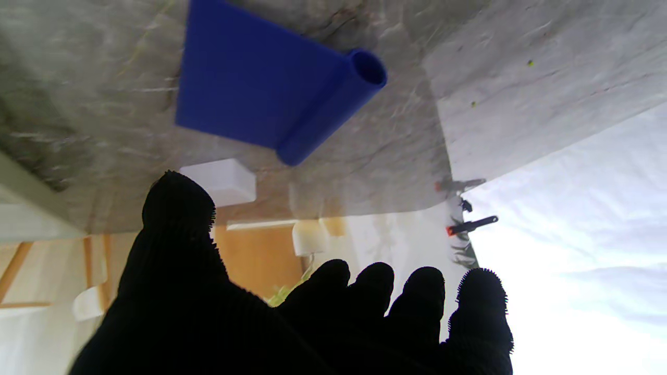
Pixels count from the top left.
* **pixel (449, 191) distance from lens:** 529 mm
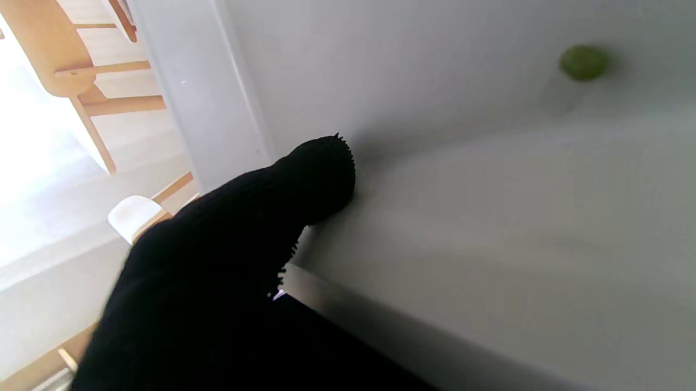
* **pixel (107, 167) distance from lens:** 316 mm
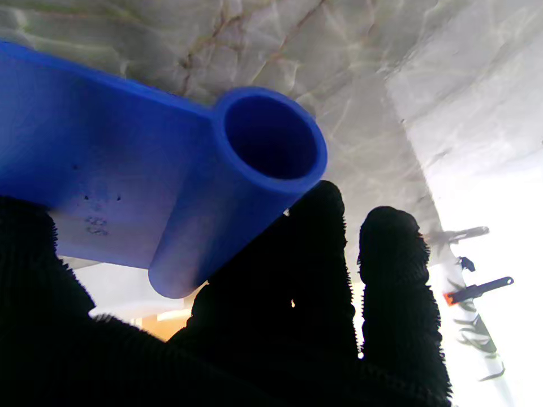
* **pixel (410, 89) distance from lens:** 93 mm
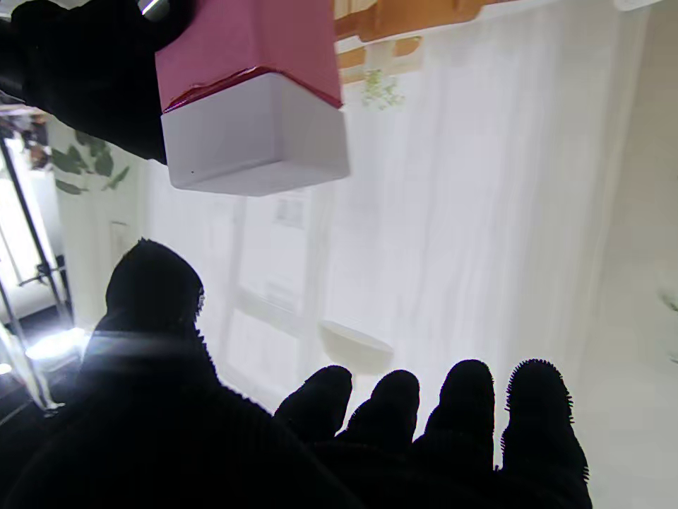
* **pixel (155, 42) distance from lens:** 149 mm
